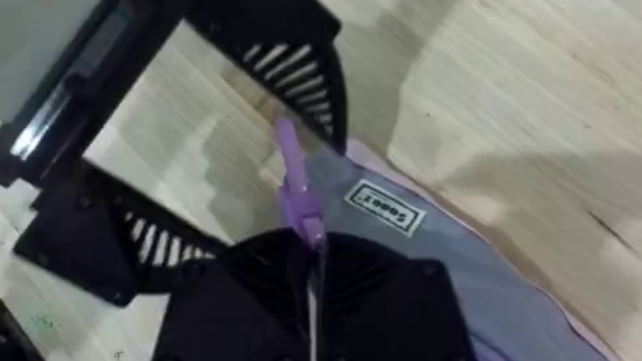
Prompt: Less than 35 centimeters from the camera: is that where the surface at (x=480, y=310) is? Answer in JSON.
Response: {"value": true}

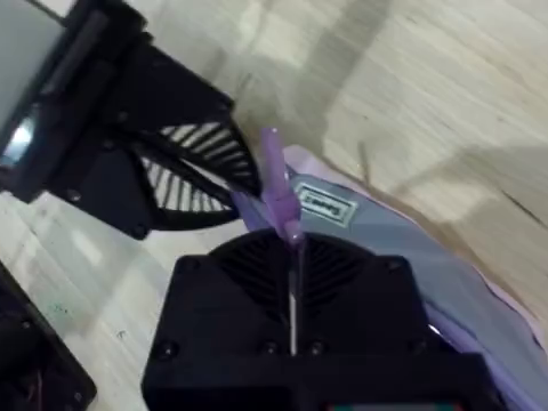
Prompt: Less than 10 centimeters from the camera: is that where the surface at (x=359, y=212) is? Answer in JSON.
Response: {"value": false}

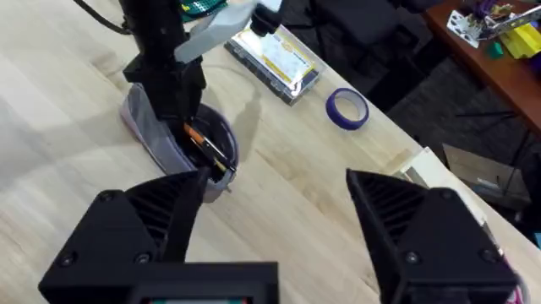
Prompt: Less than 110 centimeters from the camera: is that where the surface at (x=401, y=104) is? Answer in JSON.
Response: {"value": false}

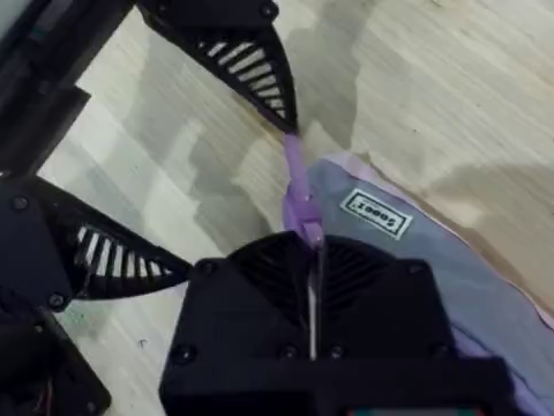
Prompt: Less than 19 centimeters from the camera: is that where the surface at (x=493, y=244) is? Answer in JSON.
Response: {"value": false}

